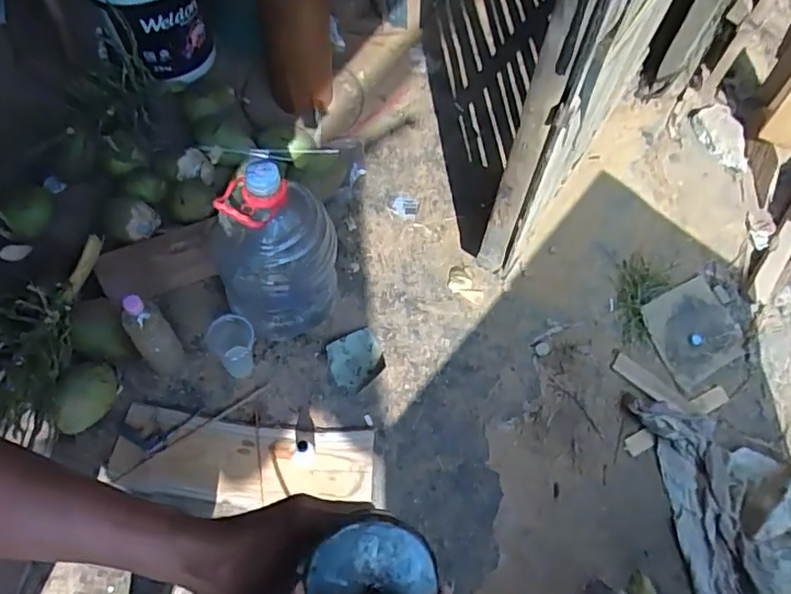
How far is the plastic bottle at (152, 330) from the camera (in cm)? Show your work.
Edges: (128, 295), (176, 373)
True span ≈ 18.5 cm
Span in pixels = sqrt((176 - 128)^2 + (373 - 295)^2) = 92 px
Focal length ≈ 610 px
Distance = focal length * true span / span in pixels = 610 * 18.5 / 92 = 122.7 cm
